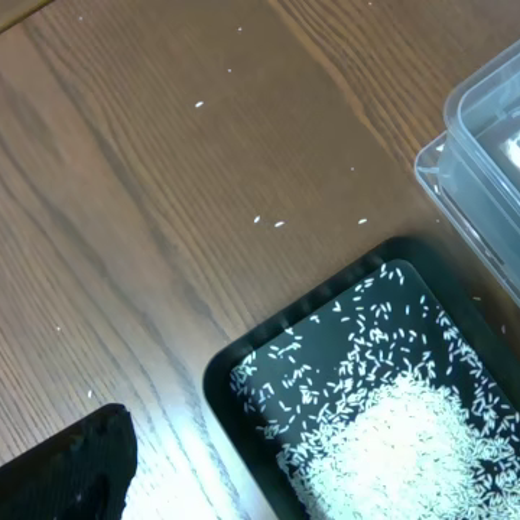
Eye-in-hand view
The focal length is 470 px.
Distance from the fingertips to the black tray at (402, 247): 0.29 m.
